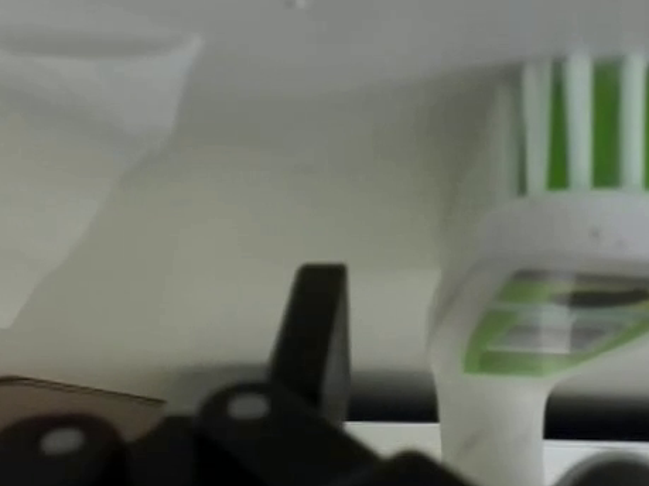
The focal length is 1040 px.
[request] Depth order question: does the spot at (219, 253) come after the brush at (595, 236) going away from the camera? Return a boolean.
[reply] True
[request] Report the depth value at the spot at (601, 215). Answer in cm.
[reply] 13.0cm.
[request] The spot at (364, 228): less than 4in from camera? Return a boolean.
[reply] False
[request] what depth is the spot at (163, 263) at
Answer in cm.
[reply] 23.7cm.
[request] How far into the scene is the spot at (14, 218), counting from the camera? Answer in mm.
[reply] 207mm.
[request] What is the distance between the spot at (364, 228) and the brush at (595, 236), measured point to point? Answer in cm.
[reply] 8.3cm.
